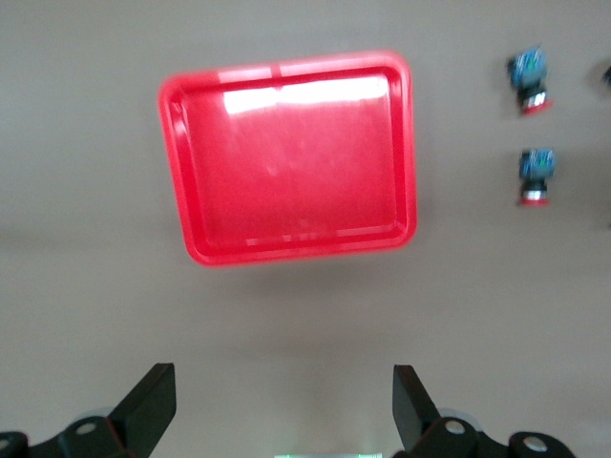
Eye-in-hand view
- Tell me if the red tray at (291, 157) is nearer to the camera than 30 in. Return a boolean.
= true
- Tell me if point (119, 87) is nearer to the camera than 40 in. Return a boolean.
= true
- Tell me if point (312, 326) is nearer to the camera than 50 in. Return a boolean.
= true
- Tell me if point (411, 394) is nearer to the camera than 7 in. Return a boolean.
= true
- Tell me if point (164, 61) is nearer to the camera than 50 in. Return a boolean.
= true
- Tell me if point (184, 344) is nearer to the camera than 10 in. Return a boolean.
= false
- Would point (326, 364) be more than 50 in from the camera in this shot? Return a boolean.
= false
